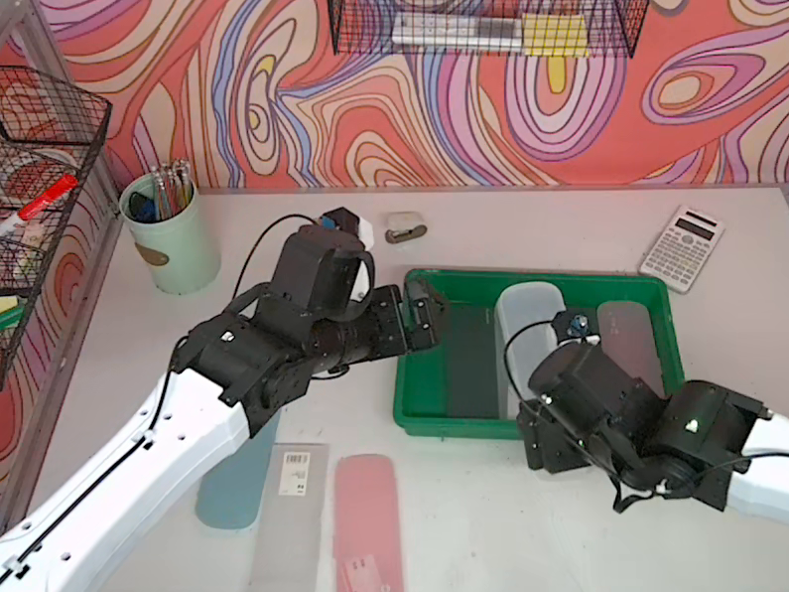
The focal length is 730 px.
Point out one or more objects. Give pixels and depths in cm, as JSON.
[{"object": "green pen cup", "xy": [167, 224], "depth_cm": 98.5}, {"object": "white scientific calculator", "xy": [678, 259], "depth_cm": 111.9}, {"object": "clear frosted pencil case", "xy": [284, 571], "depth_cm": 84.3}, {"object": "clear box in basket", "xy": [441, 32], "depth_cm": 83.3}, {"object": "pink pencil case", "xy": [368, 489], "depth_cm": 90.6}]
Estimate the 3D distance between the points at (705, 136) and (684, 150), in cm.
4.1
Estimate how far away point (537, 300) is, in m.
0.827
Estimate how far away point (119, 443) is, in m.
0.472
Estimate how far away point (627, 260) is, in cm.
114.3
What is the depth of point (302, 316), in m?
0.561
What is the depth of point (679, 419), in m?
0.536
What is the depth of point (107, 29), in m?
1.035
